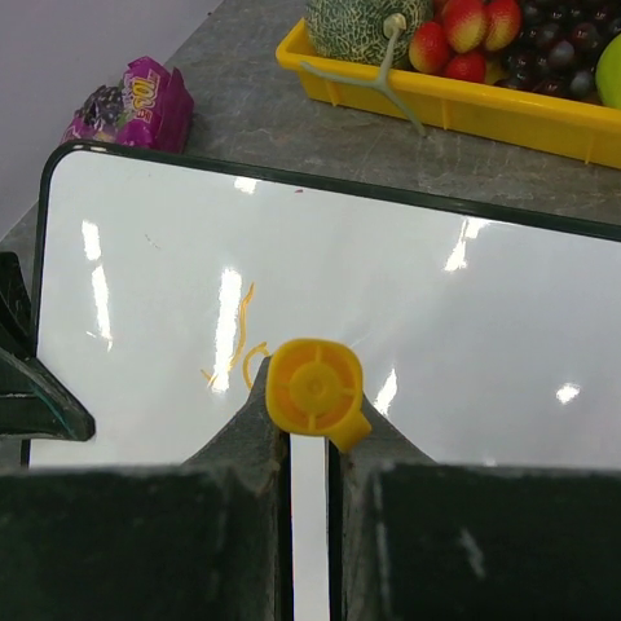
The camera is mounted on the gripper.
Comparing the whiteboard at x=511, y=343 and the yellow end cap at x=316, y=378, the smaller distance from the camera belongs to the yellow end cap.
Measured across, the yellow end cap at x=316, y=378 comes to 16 mm.
